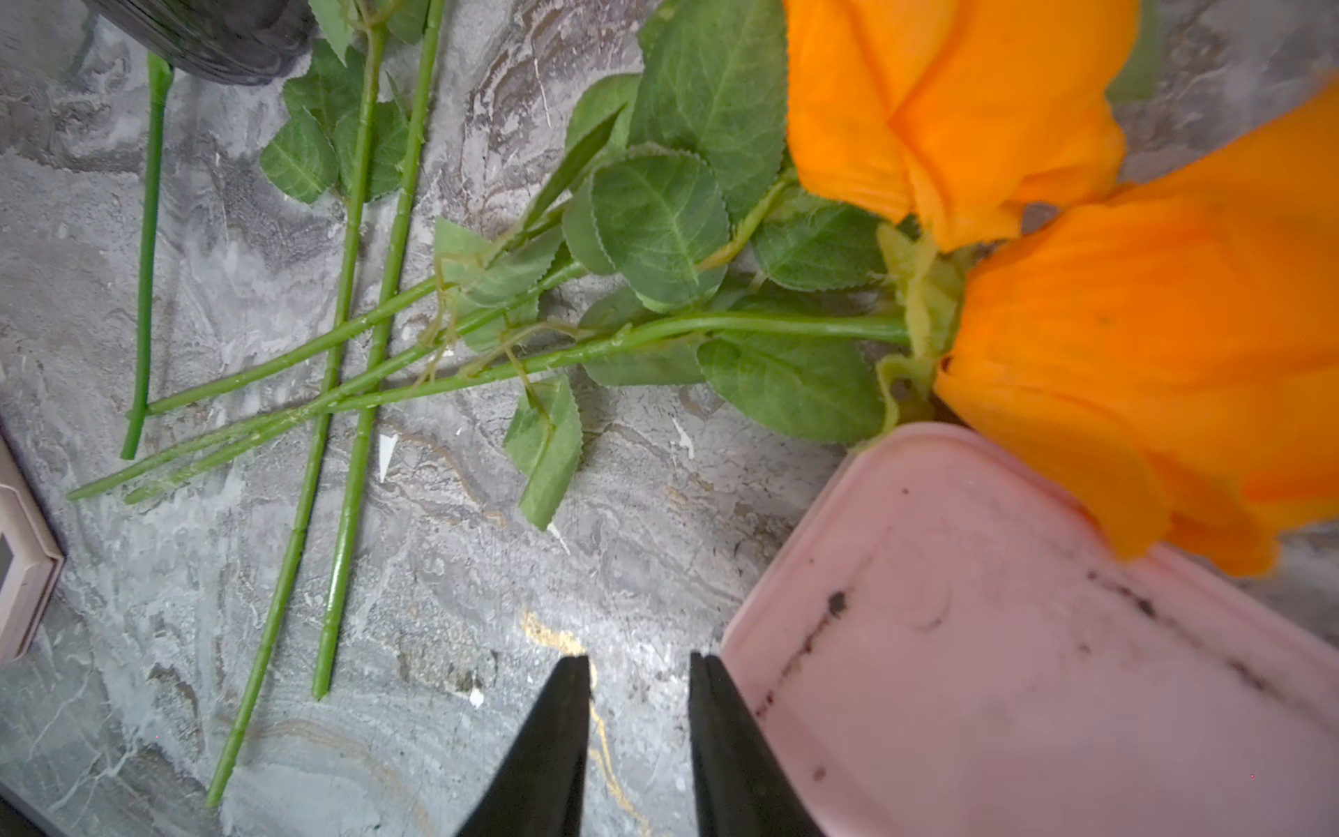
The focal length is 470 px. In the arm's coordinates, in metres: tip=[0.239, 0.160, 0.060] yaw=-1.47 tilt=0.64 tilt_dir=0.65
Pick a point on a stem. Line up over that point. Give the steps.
Stem: at (141, 353)
Spot straight below the gripper: (708, 602)
Gap right in the picture ≈ -0.295 m
Gap up in the picture ≈ 0.087 m
Picture right, in the arm's axes = (cos(yaw), sin(yaw)) = (cos(-1.47), sin(-1.47)) = (0.101, -0.995)
Picture up, in the arm's axes = (-sin(yaw), cos(yaw)) = (0.995, 0.101)
Move = gap right * picture right + gap up * picture up = -0.295 * (0.101, -0.995) + 0.087 * (0.995, 0.101) = (0.057, 0.302) m
Goal = tip + move = (0.239, 0.160) + (0.057, 0.302) = (0.296, 0.462) m
Distance to move = sqrt(0.057^2 + 0.302^2) = 0.307 m
Lined up to begin with (within 0.02 m)? 0.307 >= 0.02, so no
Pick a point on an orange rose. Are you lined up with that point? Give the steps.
Orange rose: at (1141, 361)
Spot straight below the gripper: (708, 602)
Gap right in the picture ≈ 0.078 m
Gap up in the picture ≈ 0.055 m
Picture right, in the arm's axes = (cos(yaw), sin(yaw)) = (cos(-1.47), sin(-1.47)) = (0.101, -0.995)
Picture up, in the arm's axes = (-sin(yaw), cos(yaw)) = (0.995, 0.101)
Move = gap right * picture right + gap up * picture up = 0.078 * (0.101, -0.995) + 0.055 * (0.995, 0.101) = (0.063, -0.072) m
Goal = tip + move = (0.239, 0.160) + (0.063, -0.072) = (0.302, 0.088) m
Distance to move = sqrt(0.063^2 + (-0.072)^2) = 0.096 m
Lined up (within 0.02 m)? 0.096 >= 0.02, so no
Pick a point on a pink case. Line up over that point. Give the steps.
Pink case: at (983, 681)
Spot straight below the gripper: (708, 602)
Gap right in the picture ≈ 0.063 m
Gap up in the picture ≈ 0.001 m
Picture right, in the arm's axes = (cos(yaw), sin(yaw)) = (cos(-1.47), sin(-1.47)) = (0.101, -0.995)
Picture up, in the arm's axes = (-sin(yaw), cos(yaw)) = (0.995, 0.101)
Move = gap right * picture right + gap up * picture up = 0.063 * (0.101, -0.995) + 0.001 * (0.995, 0.101) = (0.007, -0.063) m
Goal = tip + move = (0.239, 0.160) + (0.007, -0.063) = (0.246, 0.097) m
Distance to move = sqrt(0.007^2 + (-0.063)^2) = 0.063 m
Lined up to begin with (within 0.02 m)? 0.063 >= 0.02, so no
